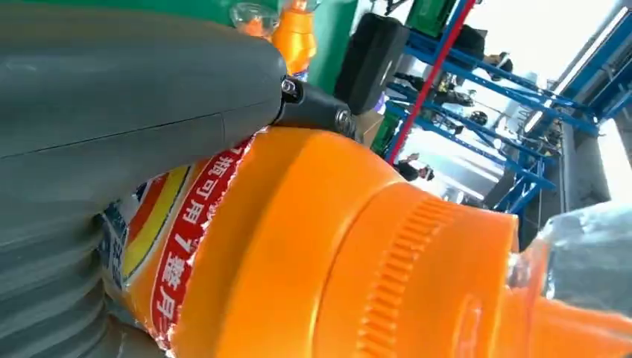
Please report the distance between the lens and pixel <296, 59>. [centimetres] Close to 50.2cm.
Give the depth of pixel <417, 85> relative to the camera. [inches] It's about 135.6in away.
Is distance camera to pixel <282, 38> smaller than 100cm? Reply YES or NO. YES.
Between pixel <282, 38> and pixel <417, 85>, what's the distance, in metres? roughly 3.266m
